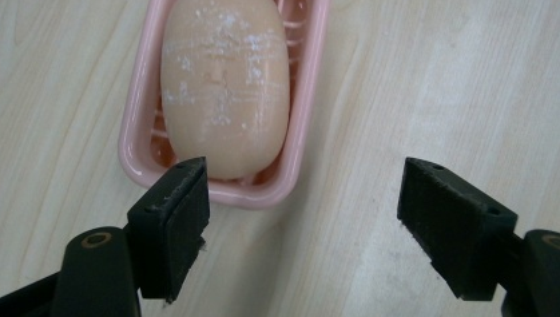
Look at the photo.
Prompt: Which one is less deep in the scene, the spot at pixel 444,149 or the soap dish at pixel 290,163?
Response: the soap dish at pixel 290,163

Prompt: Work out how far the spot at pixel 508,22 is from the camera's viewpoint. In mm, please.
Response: 163mm

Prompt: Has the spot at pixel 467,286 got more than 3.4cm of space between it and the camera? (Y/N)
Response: Y

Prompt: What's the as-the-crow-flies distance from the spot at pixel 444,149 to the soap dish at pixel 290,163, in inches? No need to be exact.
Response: 4in

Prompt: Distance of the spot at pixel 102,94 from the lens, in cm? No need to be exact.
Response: 17cm

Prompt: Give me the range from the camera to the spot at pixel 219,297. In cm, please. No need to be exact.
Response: 16cm

